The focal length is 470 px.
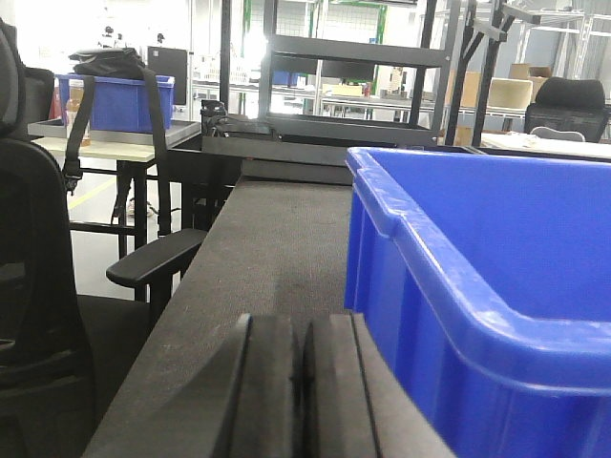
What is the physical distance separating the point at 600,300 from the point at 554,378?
0.43m

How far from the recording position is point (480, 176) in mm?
460

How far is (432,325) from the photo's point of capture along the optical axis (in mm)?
204

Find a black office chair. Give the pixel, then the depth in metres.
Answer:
(39, 285), 0.763 metres

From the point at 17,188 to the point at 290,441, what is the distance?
0.79 meters

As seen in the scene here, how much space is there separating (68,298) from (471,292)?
77.0cm

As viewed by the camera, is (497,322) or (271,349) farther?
(497,322)

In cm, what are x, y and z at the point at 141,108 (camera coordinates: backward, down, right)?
(-150.7, -32.2, -47.6)

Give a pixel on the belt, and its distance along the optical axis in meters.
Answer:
(276, 239), 0.715 meters

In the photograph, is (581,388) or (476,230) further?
(476,230)

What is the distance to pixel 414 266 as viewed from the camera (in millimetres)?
215

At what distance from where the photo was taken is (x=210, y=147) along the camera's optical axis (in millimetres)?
1024

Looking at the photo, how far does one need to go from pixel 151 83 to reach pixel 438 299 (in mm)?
1410

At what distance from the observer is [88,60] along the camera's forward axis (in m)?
1.48

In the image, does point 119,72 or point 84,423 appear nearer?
point 84,423

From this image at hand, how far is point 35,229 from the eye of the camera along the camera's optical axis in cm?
74.8

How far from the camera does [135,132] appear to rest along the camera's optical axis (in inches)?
60.03

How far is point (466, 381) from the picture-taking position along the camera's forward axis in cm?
18.3

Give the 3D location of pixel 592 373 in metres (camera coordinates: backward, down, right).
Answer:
(-0.142, 0.049, 0.090)
